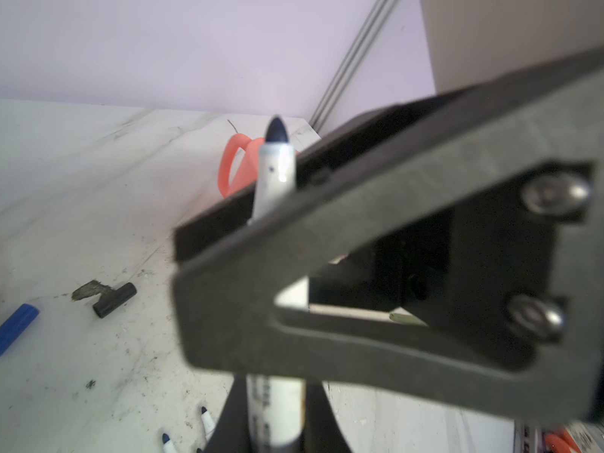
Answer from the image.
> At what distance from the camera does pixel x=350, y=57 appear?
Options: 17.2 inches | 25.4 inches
25.4 inches
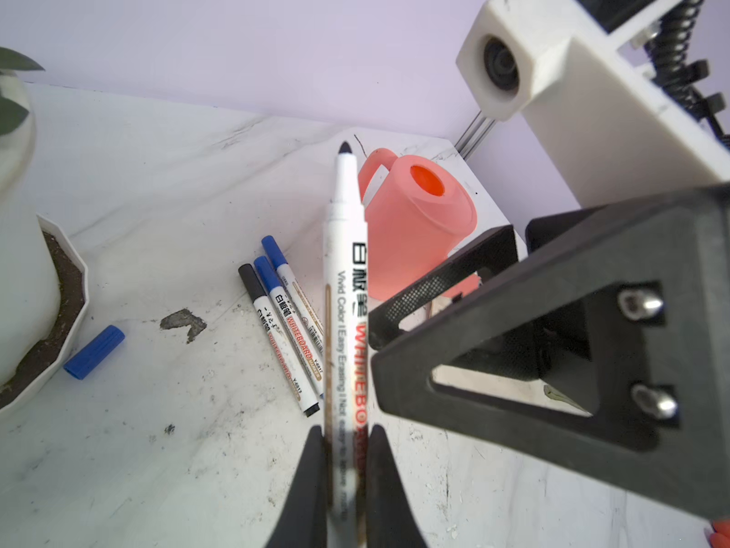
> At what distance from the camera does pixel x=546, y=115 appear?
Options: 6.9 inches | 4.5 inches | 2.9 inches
4.5 inches
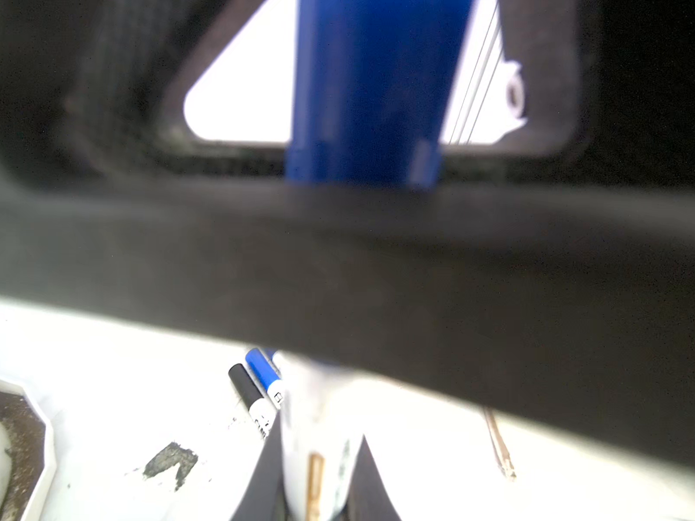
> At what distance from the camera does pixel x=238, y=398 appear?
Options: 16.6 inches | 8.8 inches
8.8 inches
